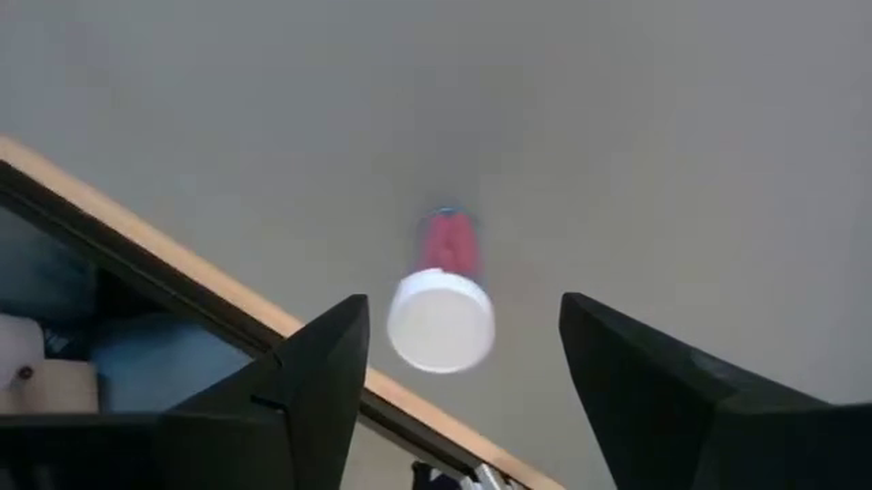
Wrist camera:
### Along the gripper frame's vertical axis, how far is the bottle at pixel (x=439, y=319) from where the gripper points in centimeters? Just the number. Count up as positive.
0.2

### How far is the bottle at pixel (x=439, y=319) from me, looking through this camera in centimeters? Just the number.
10.6

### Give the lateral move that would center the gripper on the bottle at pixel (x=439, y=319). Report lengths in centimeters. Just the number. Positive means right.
-0.8

